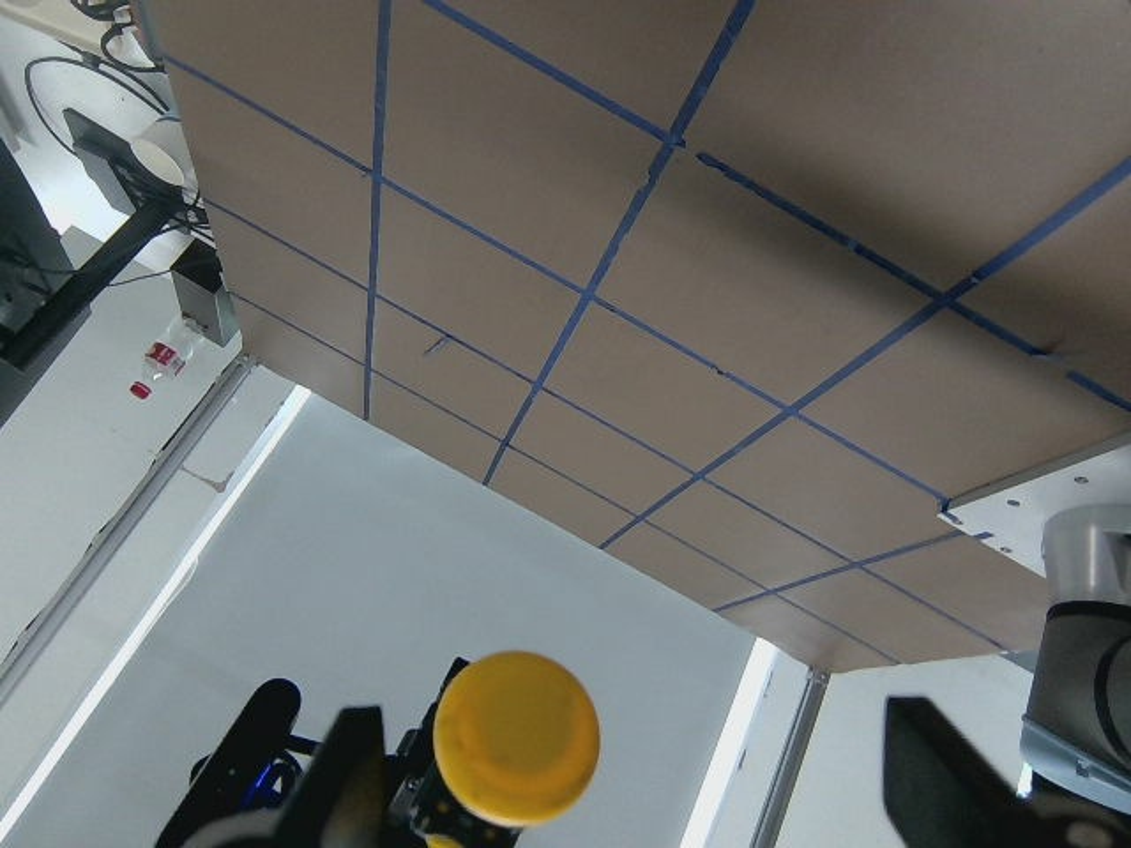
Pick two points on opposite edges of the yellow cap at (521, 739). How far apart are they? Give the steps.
Real size ≈ 4.1 cm
Endpoints: (433, 739), (598, 739)
Apparent size = 598 − 433 = 165 px
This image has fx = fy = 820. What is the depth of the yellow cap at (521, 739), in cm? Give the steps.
Depth = focal length × real size ÷ apparent size = 820 × 4.1 ÷ 165 = 20.4 cm
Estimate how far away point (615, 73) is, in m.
0.58
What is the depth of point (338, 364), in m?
1.29
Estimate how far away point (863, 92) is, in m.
0.51
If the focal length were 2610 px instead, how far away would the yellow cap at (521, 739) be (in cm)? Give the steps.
Depth = focal length × real size ÷ apparent size = 2610 × 4.1 ÷ 165 = 64.9 cm
